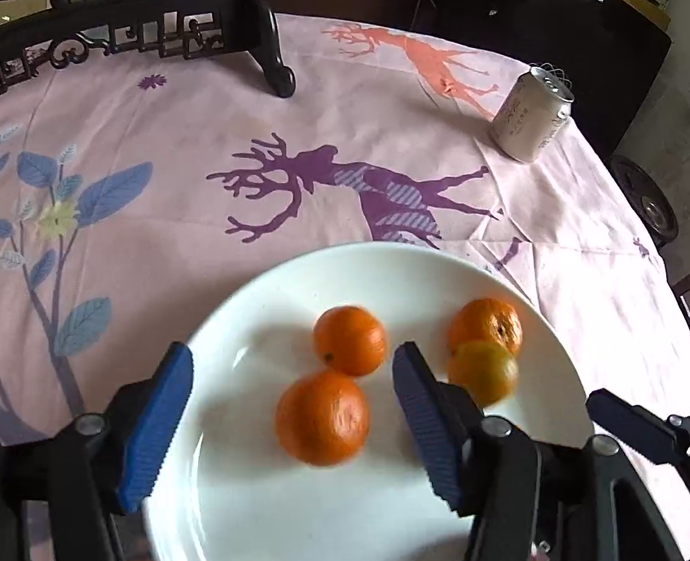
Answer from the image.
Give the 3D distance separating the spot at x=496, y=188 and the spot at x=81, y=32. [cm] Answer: Approximately 39.1 cm
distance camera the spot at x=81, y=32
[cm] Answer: Approximately 22.8 cm
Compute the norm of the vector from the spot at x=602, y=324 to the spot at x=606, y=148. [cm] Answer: Approximately 131.5 cm
